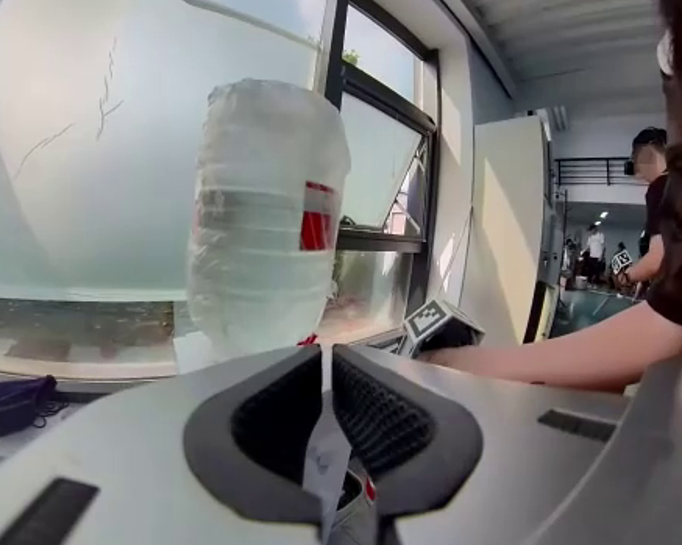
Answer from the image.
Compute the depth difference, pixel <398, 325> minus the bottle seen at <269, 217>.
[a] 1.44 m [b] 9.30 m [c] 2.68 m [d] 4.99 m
a
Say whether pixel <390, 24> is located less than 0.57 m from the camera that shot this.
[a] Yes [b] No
b
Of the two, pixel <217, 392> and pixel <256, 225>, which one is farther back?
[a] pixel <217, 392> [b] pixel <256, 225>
b
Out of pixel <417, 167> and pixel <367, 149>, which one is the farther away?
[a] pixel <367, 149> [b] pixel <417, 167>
b
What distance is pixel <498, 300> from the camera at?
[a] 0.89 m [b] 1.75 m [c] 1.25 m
c
